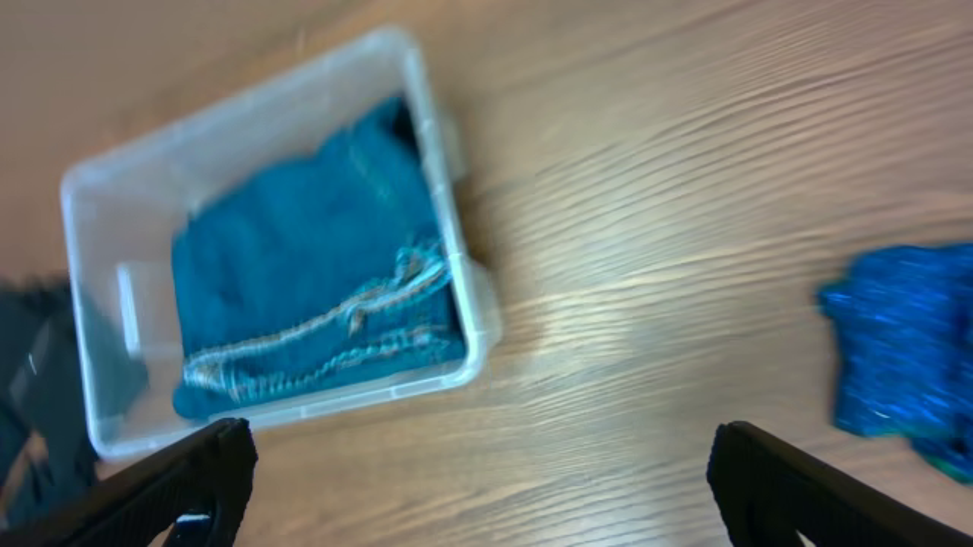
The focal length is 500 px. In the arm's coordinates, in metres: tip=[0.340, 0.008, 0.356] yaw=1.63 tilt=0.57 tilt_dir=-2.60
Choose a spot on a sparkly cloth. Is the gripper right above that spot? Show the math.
Sparkly cloth: at (897, 306)
Where the gripper would land: (599, 337)
Error right in the image ≈ 0.215 m
Error up in the image ≈ 0.029 m
Image right, in the arm's axes = (cos(yaw), sin(yaw)) = (cos(1.63), sin(1.63)) = (-0.059, 0.998)
Image up, in the arm's axes = (-sin(yaw), cos(yaw)) = (-0.998, -0.059)
Move = error right × image right + error up × image up = 0.215 × (-0.059, 0.998) + 0.029 × (-0.998, -0.059) = (-0.042, 0.213) m
Target = tip + move = (0.340, 0.008) + (-0.042, 0.213) = (0.298, 0.221) m
Length of the move = √((-0.042)² + 0.213²) = 0.217 m
Lined up (within 0.02 m)? 0.217 ≥ 0.02, so no
